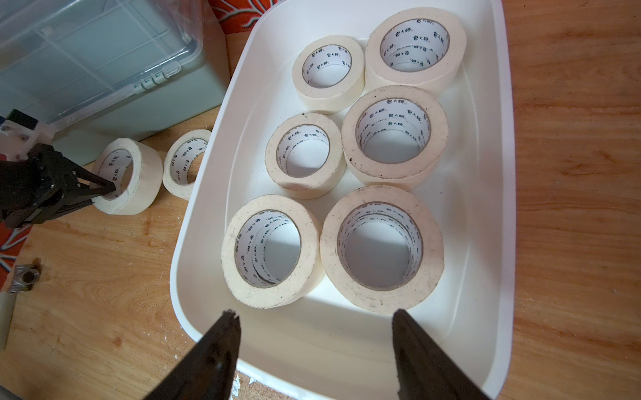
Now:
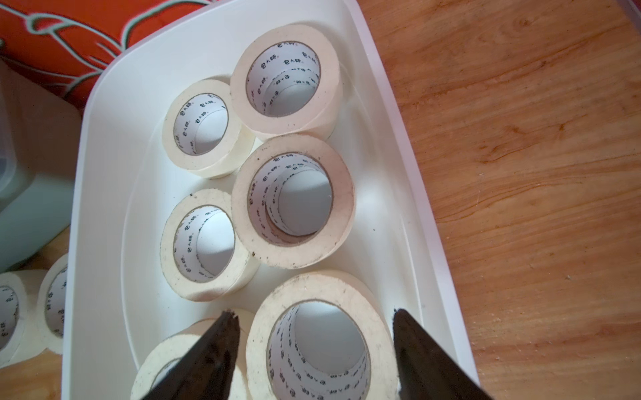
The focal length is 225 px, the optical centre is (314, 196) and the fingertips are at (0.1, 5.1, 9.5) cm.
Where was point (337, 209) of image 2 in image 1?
[429, 148]
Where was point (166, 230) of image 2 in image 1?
[276, 133]
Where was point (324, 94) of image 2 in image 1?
[446, 65]
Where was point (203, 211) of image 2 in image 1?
[306, 130]
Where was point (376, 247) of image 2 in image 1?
[438, 206]
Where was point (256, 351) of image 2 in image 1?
[333, 223]
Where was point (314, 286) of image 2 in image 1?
[393, 195]
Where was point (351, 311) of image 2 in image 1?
[417, 220]
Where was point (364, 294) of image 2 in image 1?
[430, 216]
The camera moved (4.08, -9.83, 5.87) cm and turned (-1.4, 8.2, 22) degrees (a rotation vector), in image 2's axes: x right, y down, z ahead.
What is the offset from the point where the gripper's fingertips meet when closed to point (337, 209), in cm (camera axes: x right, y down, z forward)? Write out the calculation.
Same point in image 1: (429, 148)
Lens distortion: small
With the camera's turn undone = (429, 148) rotated by (1.4, -8.2, -22) degrees = (367, 113)
Parallax in y = 113 − 209 = -96 px
Pixels from centre = 113 − 196 = -83 px
Depth = (focal length × move down − pixels from centre × move ahead) / parallax = (225 × (-9.83) − (-83) × 5.87) / (-96) = (-2211.75 − (-487.21)) / (-96) = -1724.54 / (-96) = 18.0 cm
Right of the camera = (x − centre x) × depth / focal length = (337 − 314) × 18.0 / 225 = 1.8 cm
Down from the camera = (y − centre y) × depth / focal length = (209 − 196) × 18.0 / 225 = 1.0 cm
From the fingertips = (right, down, depth) − fingertips = (1.8, 1.0, 18.0) − (0.1, 5.1, 9.5) = (1.7, -4.1, 8.5) cm
Between the fingers? no
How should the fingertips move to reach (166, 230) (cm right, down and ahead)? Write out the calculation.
Same point in image 1: (276, 133)
Lens distortion: small, but non-square pixels can throw off triangulation
Depth by eye ≈ 26.7 cm
Right of the camera ≈ -17.6 cm
Down from the camera ≈ 3.8 cm
From the fingertips = (right, down, depth) − fingertips = (-17.6, 3.8, 26.7) − (0.1, 5.1, 9.5) = (-17.7, -1.3, 17.2) cm
Between the fingers? no
